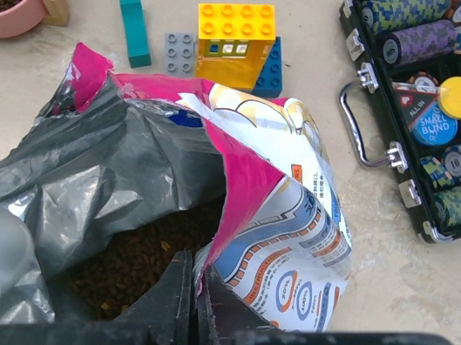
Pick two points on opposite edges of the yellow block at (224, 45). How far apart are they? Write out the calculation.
Real size: about 6.3 cm
Edge pixels: (197, 44), (271, 47)
Size in the image = sqrt((271 - 197)^2 + (47 - 44)^2) = 74 px
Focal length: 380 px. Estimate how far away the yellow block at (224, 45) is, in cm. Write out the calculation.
Distance = focal length * real size / size in the image = 380 * 6.3 / 74 = 32.4 cm
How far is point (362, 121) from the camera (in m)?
0.445
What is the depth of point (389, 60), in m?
0.434
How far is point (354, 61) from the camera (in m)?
0.442
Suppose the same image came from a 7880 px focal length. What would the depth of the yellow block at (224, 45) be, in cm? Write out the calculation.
Distance = focal length * real size / size in the image = 7880 * 6.3 / 74 = 670.9 cm
